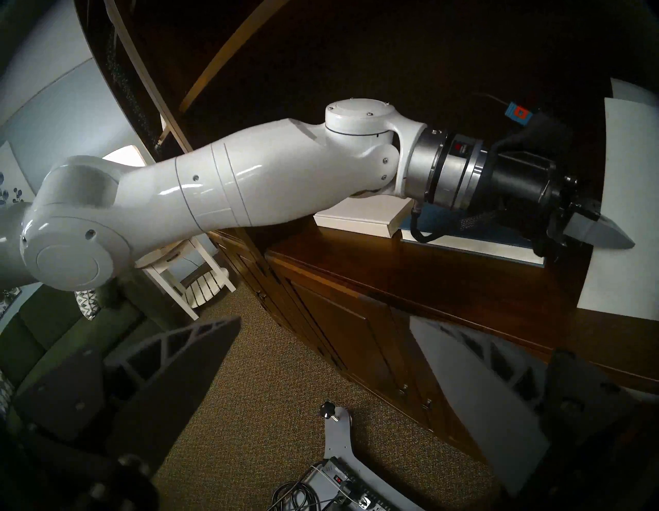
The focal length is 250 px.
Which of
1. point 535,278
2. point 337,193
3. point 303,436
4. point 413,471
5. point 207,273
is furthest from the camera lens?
point 207,273

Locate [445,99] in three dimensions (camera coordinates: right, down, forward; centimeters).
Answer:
(21.1, -26.9, 39.9)

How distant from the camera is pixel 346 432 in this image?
84.2 centimetres

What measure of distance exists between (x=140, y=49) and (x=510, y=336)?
0.806m

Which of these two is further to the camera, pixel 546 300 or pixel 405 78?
pixel 405 78

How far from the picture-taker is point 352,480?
0.676 metres

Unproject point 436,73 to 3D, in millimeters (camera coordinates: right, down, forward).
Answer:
(189, -306, 380)

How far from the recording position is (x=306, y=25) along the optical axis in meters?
0.290

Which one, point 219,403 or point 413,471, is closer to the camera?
point 413,471

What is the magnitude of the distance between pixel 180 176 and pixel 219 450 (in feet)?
4.471

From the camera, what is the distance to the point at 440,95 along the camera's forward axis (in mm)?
401

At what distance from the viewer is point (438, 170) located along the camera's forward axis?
8.68 inches

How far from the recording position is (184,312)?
209.2cm

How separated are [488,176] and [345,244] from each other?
14.49 inches

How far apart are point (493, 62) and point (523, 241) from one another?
27.2 centimetres

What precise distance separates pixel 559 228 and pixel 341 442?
957 mm

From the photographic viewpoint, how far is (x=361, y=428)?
0.918 meters

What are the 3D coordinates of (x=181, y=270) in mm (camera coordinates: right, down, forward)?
(-1527, 185, 2573)

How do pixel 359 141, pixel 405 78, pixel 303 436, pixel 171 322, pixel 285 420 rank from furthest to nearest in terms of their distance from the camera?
pixel 171 322
pixel 285 420
pixel 303 436
pixel 405 78
pixel 359 141

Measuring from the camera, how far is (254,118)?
2.002 ft

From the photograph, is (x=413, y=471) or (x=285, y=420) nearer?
(x=413, y=471)

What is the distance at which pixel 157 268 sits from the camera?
1.740 m

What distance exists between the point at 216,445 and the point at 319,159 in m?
1.427
